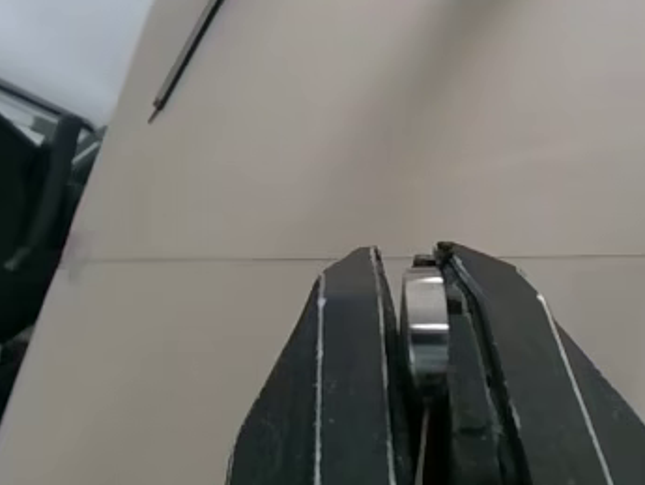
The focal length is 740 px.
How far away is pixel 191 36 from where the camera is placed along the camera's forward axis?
0.647m

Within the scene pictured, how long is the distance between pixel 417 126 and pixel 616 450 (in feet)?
1.061

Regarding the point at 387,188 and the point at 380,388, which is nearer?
the point at 380,388

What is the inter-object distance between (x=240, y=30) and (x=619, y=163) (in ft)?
1.240

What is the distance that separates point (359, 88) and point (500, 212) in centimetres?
14.2

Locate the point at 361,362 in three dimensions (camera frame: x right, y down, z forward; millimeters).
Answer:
(4, 11, 71)

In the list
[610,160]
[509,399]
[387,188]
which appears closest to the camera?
[509,399]

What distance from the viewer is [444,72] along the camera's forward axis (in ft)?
1.226

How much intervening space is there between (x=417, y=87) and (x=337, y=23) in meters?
0.107

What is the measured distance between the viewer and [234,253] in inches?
18.36

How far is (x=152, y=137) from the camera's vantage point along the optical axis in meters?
0.648

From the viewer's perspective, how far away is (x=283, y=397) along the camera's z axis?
0.233 ft

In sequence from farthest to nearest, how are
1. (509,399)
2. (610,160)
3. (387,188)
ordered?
(387,188)
(610,160)
(509,399)

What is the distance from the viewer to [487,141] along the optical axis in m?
0.337

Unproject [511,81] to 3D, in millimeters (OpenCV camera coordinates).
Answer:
(88, -74, 337)

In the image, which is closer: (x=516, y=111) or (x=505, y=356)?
(x=505, y=356)

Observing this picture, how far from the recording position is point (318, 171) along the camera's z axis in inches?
16.77

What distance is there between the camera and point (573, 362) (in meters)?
0.071

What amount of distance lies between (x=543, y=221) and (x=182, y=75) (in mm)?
432

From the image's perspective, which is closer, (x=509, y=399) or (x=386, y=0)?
(x=509, y=399)

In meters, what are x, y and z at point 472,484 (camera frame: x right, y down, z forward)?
(0.012, 0.020, 0.061)

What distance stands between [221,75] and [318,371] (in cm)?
53.6

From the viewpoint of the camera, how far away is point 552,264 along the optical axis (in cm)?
28.8
